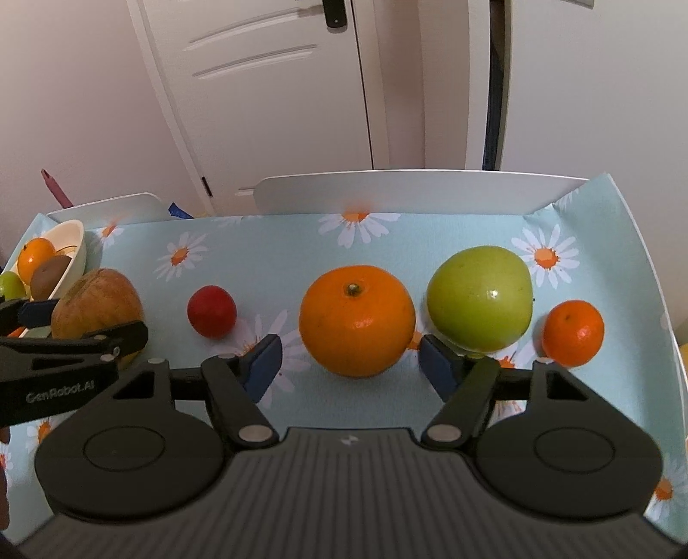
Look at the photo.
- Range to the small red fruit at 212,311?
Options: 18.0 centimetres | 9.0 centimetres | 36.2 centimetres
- 18.0 centimetres
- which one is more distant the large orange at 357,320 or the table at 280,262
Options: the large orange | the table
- the table
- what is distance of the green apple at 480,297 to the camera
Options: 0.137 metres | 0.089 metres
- 0.137 metres
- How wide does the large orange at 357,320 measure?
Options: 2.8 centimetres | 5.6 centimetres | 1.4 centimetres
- 5.6 centimetres
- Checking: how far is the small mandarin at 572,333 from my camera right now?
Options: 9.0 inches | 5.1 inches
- 5.1 inches
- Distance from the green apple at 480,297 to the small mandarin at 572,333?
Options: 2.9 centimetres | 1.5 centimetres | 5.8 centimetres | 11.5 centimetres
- 5.8 centimetres
